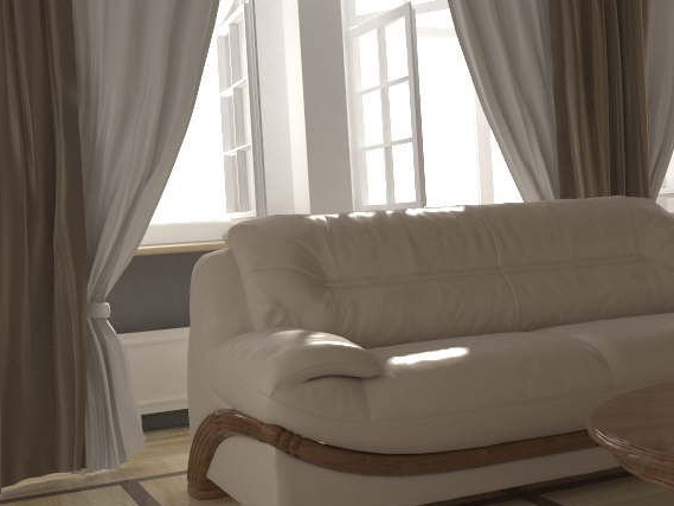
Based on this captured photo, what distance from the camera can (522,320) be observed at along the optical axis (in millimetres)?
3563

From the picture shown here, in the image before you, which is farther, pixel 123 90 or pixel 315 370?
pixel 123 90

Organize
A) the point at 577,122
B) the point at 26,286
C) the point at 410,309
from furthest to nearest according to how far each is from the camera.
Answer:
the point at 577,122 → the point at 26,286 → the point at 410,309

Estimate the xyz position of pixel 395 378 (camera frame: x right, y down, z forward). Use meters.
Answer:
(0.16, 0.34, 2.85)

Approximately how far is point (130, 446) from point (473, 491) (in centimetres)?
154

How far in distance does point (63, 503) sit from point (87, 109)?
55.1 inches

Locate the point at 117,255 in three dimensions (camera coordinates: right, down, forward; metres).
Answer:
(-0.81, 0.01, 3.96)

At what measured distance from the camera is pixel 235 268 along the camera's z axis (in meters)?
3.46

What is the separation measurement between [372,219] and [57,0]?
4.48ft

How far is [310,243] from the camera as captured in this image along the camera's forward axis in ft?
11.2

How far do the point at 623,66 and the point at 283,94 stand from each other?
1.57m

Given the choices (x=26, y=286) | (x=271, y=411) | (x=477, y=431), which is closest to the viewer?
(x=271, y=411)

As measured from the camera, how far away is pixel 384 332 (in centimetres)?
336

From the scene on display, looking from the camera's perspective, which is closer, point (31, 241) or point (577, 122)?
point (31, 241)

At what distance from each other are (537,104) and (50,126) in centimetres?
206

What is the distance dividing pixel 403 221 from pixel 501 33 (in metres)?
1.30

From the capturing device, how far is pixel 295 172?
4.71 meters

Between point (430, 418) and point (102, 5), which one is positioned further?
point (102, 5)

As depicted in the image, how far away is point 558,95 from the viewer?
455 centimetres

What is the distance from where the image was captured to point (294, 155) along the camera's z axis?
4.71 meters

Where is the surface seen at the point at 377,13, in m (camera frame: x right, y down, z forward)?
(0.19, -1.15, 5.03)

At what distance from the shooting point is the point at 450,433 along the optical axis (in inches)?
112

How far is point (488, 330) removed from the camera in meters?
3.53
